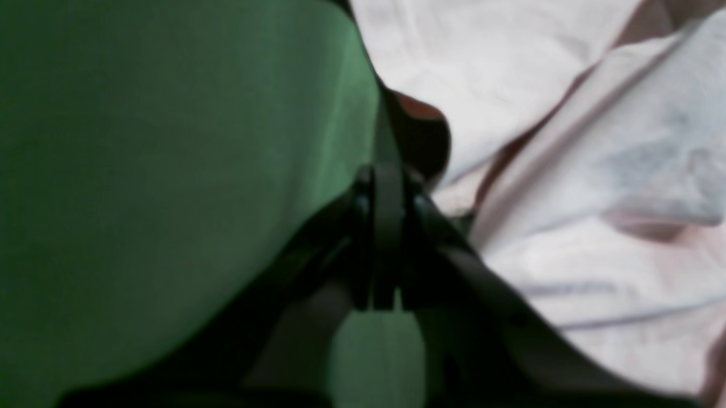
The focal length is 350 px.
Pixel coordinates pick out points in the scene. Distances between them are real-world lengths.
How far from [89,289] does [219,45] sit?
0.349ft

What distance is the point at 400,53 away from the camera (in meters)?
0.160

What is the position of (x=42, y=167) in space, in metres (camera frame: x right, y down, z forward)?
(-0.116, -0.013, 0.129)

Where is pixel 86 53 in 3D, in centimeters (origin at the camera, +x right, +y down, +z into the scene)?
(-10.7, -5.8, 13.8)

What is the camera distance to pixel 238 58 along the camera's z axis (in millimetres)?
149

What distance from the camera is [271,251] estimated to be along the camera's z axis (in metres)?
0.140

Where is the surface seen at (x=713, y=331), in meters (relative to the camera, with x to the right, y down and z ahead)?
(0.183, 0.066, 0.167)

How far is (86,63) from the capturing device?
0.138m

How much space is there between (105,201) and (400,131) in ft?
0.394

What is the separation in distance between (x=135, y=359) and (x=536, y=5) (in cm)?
24.0

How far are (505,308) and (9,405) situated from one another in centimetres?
16.0

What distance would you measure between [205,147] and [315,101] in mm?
49

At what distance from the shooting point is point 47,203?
128 mm

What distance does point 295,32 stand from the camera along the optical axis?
0.512 feet

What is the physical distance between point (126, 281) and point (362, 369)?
0.095m

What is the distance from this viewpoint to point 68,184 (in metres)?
0.130

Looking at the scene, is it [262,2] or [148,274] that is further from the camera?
[262,2]

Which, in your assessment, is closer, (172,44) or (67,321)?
(67,321)

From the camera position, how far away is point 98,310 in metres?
0.126

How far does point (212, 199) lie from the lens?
0.139 meters
